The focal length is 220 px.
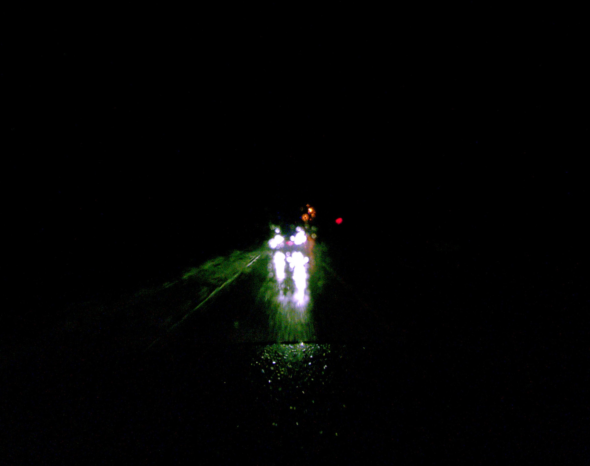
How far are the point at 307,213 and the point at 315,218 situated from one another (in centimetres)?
426

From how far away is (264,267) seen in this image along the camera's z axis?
9685mm

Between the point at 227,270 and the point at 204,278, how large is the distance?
4.91 feet

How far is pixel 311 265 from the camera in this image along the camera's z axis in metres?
9.77

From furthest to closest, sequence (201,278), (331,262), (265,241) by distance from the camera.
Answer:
(265,241) > (331,262) > (201,278)

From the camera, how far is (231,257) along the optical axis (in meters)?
11.7

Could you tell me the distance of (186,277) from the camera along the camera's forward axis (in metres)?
6.90

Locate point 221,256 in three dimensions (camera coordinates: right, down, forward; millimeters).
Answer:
(-4001, 1252, 11841)

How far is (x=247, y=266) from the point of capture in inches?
372

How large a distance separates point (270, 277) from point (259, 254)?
6297 mm

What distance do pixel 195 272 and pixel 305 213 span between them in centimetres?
6594

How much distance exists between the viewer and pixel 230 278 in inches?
281

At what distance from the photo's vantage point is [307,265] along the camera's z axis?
999cm

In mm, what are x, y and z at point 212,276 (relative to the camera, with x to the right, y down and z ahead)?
(-2775, 1464, 7349)

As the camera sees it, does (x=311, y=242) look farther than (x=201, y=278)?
Yes

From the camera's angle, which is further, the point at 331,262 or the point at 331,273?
the point at 331,262

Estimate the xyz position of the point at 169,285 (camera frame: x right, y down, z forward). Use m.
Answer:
(-3.36, 1.42, 5.86)

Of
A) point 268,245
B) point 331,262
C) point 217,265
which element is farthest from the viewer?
point 268,245

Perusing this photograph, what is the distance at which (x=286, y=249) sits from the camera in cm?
1711

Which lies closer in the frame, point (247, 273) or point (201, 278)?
point (201, 278)

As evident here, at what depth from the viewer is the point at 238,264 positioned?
389 inches

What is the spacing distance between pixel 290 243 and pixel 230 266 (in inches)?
304

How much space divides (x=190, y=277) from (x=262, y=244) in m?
14.5
